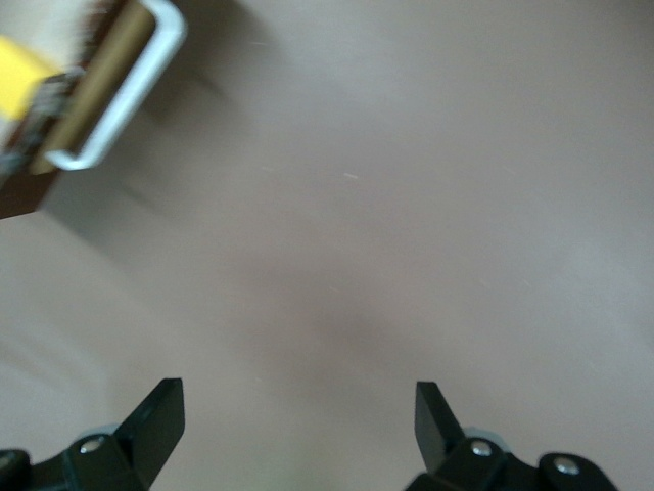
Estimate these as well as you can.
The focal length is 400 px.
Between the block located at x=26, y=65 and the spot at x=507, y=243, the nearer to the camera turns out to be the block located at x=26, y=65.
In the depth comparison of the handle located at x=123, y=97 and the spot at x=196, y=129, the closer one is the handle located at x=123, y=97.
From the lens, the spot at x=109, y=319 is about 54.3 centimeters away.
